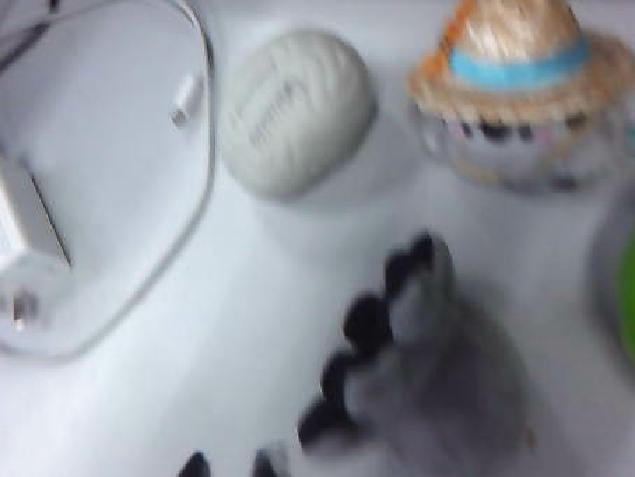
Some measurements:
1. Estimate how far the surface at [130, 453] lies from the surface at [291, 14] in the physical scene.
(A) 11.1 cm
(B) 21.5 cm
B
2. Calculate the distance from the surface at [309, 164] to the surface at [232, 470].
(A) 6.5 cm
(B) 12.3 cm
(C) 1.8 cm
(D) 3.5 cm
B
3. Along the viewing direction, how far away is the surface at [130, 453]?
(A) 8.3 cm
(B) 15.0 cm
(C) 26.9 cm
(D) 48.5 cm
C
